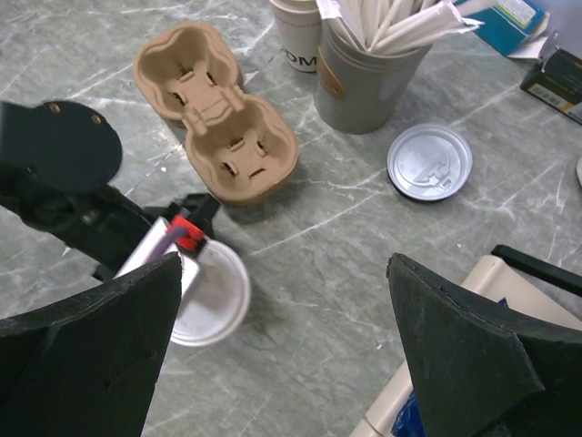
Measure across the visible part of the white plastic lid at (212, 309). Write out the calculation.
Physical span ~ 8.1 cm
Endpoints: (198, 346), (235, 253)
Apparent span = sqrt((235 - 198)**2 + (346 - 253)**2) = 100 px
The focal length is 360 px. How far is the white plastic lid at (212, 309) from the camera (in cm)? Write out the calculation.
Depth = focal length * physical span / apparent span = 360 * 8.1 / 100 = 29.2 cm
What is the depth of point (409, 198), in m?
0.44
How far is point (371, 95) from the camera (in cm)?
36.2
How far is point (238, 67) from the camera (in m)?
0.39
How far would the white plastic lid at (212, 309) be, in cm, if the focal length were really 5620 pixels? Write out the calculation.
Depth = focal length * physical span / apparent span = 5620 * 8.1 / 100 = 455.2 cm
